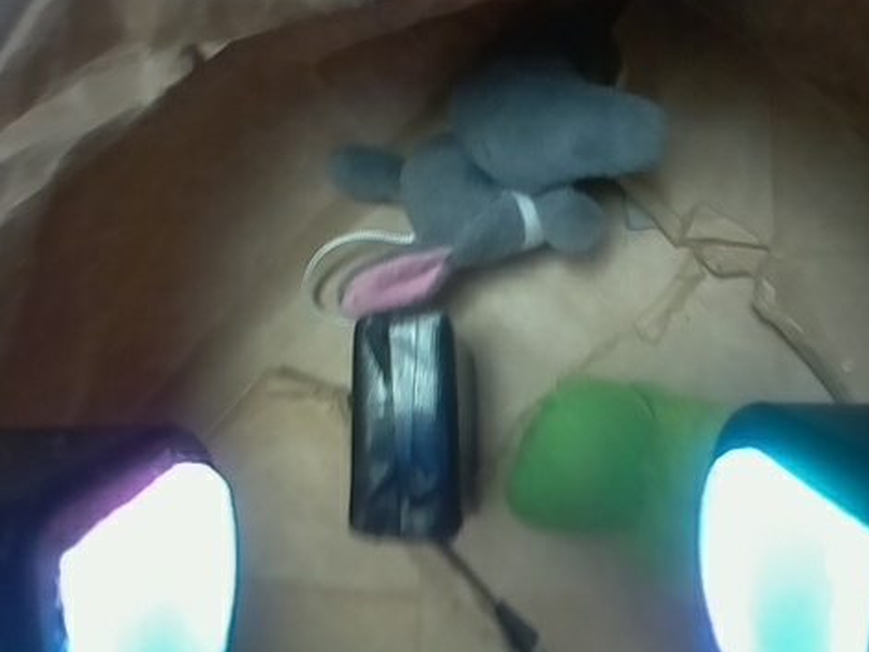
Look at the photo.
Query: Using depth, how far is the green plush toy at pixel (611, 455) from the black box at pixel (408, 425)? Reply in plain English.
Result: Around 0.045 metres.
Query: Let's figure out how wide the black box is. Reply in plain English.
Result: Close to 0.023 metres.
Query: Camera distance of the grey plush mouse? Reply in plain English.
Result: Roughly 0.137 metres from the viewpoint.
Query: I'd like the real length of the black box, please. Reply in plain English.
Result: Around 0.047 metres long.
